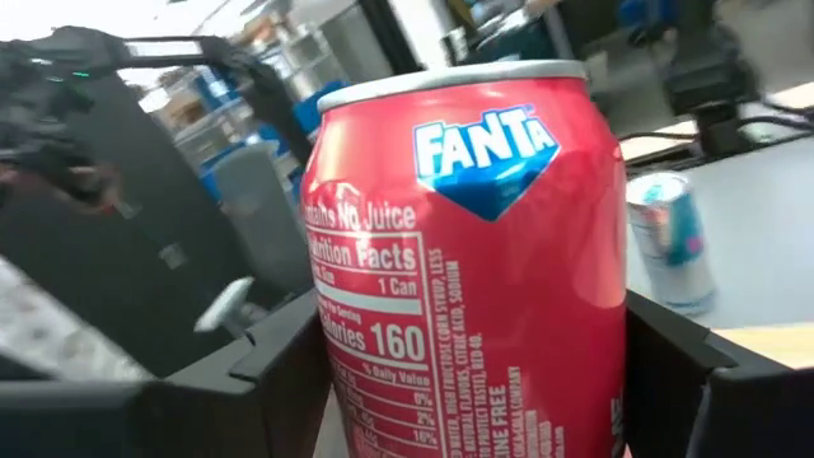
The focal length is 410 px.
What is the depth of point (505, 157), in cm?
6.0
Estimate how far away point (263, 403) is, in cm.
6.6
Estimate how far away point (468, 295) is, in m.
0.062
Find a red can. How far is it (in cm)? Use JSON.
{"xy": [464, 178], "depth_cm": 5.9}
